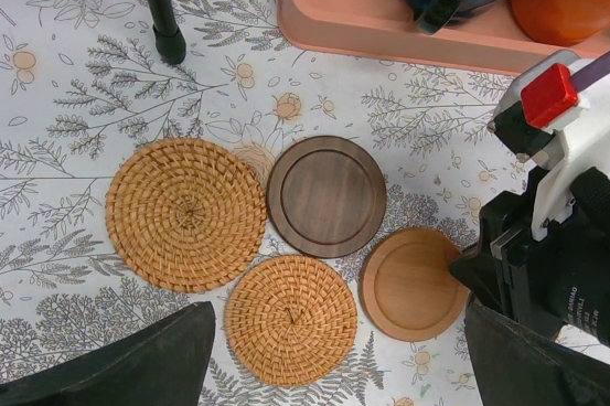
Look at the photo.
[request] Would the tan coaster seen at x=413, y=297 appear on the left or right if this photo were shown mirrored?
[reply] left
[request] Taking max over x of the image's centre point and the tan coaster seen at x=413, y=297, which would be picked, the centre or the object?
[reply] the object
